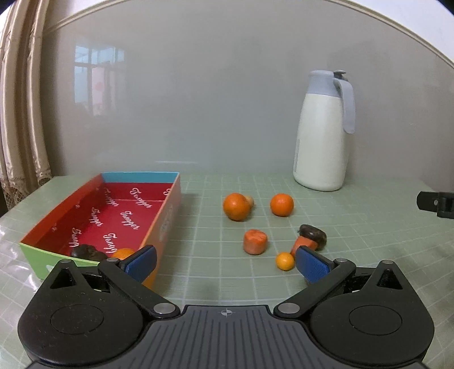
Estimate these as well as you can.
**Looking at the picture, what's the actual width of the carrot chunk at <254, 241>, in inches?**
1.2 in

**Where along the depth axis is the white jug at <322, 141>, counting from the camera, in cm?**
39.3 cm

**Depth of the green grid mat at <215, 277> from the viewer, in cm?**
22.3 cm

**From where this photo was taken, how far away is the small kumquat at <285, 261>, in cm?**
22.6 cm

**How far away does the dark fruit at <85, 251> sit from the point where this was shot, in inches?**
7.7 in

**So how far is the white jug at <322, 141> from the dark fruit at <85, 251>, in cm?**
44.1 cm

